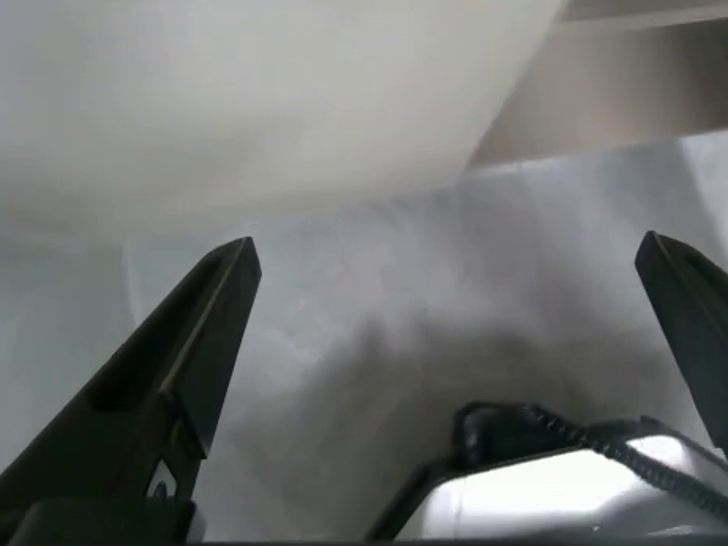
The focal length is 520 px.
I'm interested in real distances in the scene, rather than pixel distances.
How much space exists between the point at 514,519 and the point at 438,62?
0.40 meters

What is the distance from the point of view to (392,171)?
19.59 inches

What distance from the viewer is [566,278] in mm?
701

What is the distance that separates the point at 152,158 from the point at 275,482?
0.49m

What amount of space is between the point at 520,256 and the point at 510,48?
1.476ft

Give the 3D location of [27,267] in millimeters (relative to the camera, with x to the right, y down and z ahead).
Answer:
(-316, -5, 511)

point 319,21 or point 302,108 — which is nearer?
point 319,21

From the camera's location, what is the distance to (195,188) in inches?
17.58

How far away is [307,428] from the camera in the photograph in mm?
698

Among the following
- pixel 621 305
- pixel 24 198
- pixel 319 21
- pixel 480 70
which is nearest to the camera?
pixel 319 21

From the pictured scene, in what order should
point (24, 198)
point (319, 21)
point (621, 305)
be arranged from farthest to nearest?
point (621, 305), point (24, 198), point (319, 21)

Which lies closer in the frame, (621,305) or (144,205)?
(144,205)

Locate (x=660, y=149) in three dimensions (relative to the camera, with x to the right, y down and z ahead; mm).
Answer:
(433, -182, 709)

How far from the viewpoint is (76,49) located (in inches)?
8.71

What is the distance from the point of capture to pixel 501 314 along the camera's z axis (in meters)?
0.70

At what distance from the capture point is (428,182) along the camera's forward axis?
567 mm

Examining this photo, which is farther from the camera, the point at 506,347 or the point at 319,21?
the point at 506,347

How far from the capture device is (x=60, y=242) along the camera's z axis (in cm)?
55.9

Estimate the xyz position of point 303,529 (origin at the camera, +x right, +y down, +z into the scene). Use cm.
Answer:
(-7.9, 34.2, 68.8)

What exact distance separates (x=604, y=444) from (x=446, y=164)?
0.30 m

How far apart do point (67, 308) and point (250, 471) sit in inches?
12.11

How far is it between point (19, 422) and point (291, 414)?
309 mm

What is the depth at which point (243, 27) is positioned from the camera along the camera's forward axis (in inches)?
8.89
